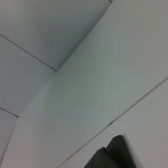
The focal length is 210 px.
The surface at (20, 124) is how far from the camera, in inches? That's 41.3 in.
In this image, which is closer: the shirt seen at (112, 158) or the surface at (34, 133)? The shirt seen at (112, 158), I think.
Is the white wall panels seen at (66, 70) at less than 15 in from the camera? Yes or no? No.
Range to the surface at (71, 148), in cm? The surface at (71, 148) sits about 49.9 cm away.
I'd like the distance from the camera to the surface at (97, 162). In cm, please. Somewhere near 34.0 cm.
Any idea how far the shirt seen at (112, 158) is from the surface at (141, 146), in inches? Around 1.9 in.
